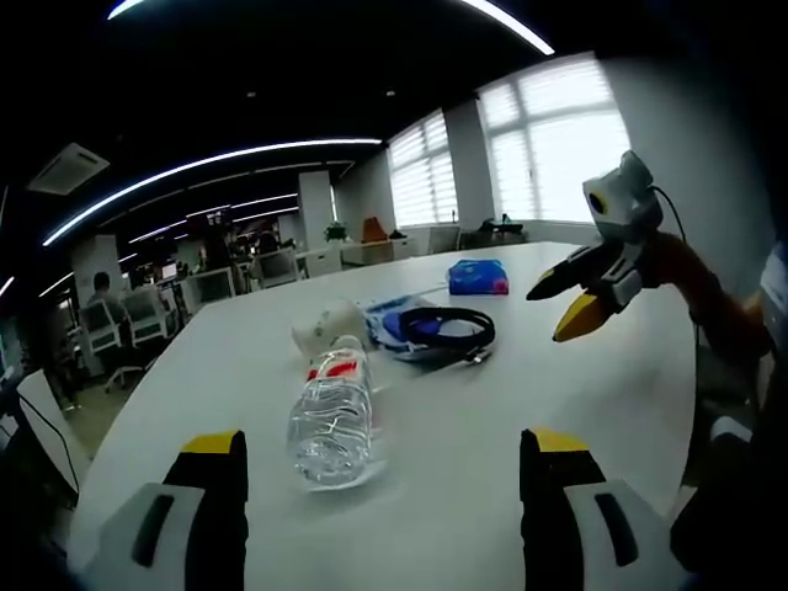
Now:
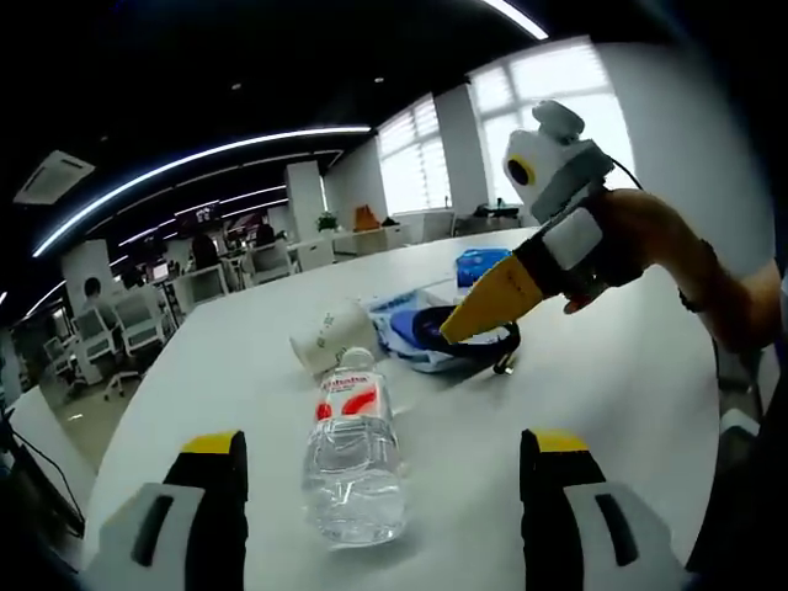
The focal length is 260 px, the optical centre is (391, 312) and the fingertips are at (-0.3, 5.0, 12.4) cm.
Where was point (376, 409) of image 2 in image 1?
[354, 375]
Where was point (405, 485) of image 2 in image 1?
[378, 443]
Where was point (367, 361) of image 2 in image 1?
[355, 346]
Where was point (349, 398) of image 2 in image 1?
[333, 365]
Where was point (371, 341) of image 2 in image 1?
[361, 333]
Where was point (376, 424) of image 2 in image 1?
[353, 384]
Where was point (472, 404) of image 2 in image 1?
[443, 387]
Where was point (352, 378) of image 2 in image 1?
[338, 353]
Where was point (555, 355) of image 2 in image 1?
[530, 351]
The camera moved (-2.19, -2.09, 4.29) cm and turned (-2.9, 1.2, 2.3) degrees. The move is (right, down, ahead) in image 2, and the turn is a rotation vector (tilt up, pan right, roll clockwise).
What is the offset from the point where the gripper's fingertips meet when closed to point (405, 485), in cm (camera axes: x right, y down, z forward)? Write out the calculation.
Match in image 1: (378, 443)
Lens distortion: too large to triangulate
Depth ≈ 15.0 cm
Right of the camera ≈ 1.0 cm
Down from the camera ≈ 11.9 cm
Offset = (right, down, depth) − fingertips = (1.0, 11.9, 15.0) − (-0.3, 5.0, 12.4) = (1.3, 6.9, 2.6) cm
Is that point where the fingertips would close? no
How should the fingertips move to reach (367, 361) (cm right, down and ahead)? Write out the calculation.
Match in image 1: (355, 346)
Lens distortion: small
Corrected for the turn = (355, 346) rotated by (2.9, -1.2, -2.3) degrees = (351, 334)
Disparity in y = 334 − 361 = -27 px
Pixels from centre = 334 − 312 = 22 px
Depth = (focal length × move down − pixels from centre × move ahead) ÷ disparity = (260 × (-2.09) − 22 × 4.29) ÷ (-27) = (-543.4 − 94.38) ÷ (-27) = -637.78 ÷ (-27) = 23.6 cm
Right of the camera = (x − centre x) × depth ÷ focal length = (367 − 391) × 23.6 ÷ 260 = -2.2 cm
Down from the camera = (y − centre y) × depth ÷ focal length = (361 − 312) × 23.6 ÷ 260 = 4.4 cm
Offset = (right, down, depth) − fingertips = (-2.2, 4.4, 23.6) − (-0.3, 5.0, 12.4) = (-1.9, -0.6, 11.2) cm
Is that point where the fingertips would close? no
